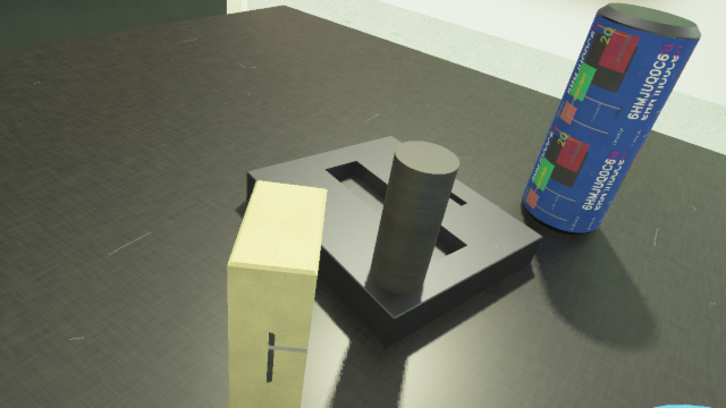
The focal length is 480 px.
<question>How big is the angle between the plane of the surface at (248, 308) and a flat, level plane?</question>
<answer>90°</answer>
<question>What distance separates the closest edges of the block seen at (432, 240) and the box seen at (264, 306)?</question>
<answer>40 millimeters</answer>
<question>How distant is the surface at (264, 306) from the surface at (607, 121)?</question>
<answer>229 millimeters</answer>
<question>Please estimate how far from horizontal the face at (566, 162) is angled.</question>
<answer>90°</answer>
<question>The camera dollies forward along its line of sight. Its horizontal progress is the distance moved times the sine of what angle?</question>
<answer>56°</answer>
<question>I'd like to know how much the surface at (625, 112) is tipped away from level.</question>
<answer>90°</answer>
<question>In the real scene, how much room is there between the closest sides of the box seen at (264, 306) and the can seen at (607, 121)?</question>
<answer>193 millimeters</answer>
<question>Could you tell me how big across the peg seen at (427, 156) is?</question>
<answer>26 millimeters</answer>
